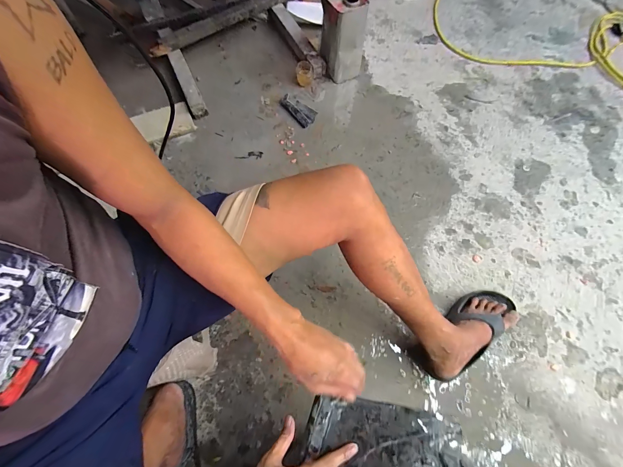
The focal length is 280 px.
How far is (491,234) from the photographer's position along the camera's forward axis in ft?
2.588

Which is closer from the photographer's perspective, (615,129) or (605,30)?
(615,129)

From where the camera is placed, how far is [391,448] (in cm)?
39.7

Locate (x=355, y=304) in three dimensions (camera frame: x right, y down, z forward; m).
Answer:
(0.113, 0.182, 0.715)

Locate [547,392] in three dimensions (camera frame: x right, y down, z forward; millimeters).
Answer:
(541, 364, 636)

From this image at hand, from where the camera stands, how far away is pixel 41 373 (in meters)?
0.260

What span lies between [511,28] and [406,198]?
95.8cm

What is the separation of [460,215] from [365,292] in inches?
14.46

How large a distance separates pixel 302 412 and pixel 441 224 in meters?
0.603

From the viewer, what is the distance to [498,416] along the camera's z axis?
2.000ft

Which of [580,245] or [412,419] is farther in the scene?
[580,245]

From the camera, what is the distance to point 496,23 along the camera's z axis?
3.752 feet

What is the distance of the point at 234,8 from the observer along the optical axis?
111.5 cm

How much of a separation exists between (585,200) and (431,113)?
1.733 ft

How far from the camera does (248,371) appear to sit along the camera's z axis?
0.644 m

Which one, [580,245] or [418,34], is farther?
[418,34]

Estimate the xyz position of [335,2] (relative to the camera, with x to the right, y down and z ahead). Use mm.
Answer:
(73, -705, 845)

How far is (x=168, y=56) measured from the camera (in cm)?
98.4

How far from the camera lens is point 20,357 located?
231 millimetres

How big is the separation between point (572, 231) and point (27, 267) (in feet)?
3.660

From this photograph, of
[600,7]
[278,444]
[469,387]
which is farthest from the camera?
[600,7]

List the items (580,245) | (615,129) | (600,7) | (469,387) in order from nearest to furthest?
(469,387), (580,245), (615,129), (600,7)

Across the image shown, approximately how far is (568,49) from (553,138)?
474mm
